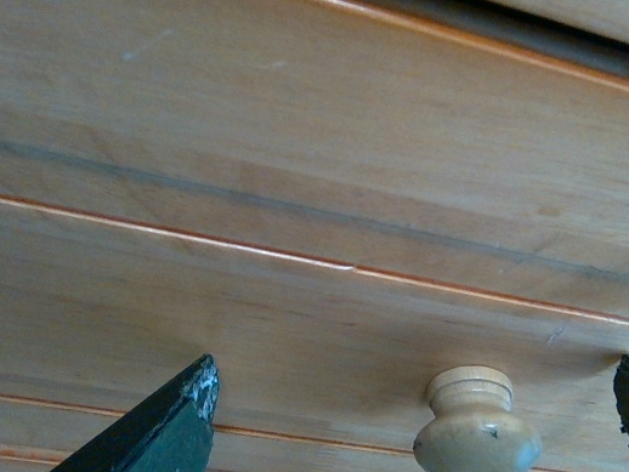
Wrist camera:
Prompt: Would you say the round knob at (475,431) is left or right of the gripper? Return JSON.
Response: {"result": "right"}

